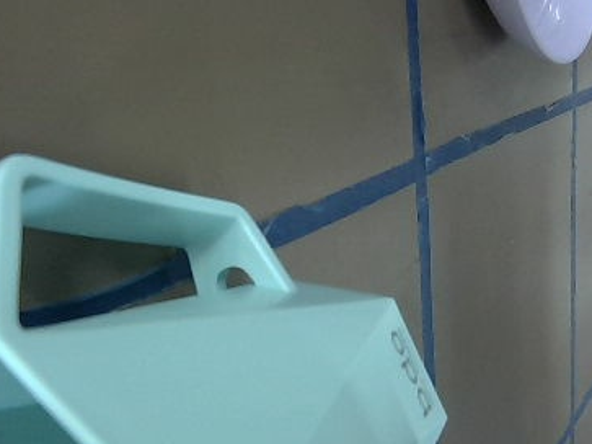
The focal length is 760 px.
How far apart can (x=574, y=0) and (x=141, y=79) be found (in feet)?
1.062

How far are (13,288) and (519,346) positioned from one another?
14.85 inches

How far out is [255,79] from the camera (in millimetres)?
218

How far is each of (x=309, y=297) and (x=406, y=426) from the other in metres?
0.036

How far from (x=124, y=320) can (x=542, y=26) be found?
337mm

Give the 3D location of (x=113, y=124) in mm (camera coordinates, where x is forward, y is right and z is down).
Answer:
(174, -42, -22)

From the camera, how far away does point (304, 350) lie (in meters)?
0.147

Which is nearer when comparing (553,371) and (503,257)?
(503,257)

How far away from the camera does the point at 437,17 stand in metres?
0.318

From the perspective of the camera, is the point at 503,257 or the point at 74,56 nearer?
the point at 74,56

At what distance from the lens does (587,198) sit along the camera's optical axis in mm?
555

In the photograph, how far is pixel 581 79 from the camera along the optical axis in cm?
52.0

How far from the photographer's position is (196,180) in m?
0.198

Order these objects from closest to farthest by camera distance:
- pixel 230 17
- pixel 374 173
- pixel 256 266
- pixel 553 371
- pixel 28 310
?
pixel 28 310, pixel 256 266, pixel 230 17, pixel 374 173, pixel 553 371

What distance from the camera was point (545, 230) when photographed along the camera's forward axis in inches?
18.58

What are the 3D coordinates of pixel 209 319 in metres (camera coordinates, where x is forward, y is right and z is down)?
(0.135, -0.016, 0.017)

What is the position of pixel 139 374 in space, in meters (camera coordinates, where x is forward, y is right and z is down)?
(0.113, -0.023, 0.023)

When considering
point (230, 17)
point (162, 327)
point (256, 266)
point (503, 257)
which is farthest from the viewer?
point (503, 257)

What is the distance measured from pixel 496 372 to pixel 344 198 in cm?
19.7

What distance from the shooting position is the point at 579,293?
0.555m

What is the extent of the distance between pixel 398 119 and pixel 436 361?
4.51 inches

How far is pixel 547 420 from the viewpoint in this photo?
50.4cm

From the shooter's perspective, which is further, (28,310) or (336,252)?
(336,252)
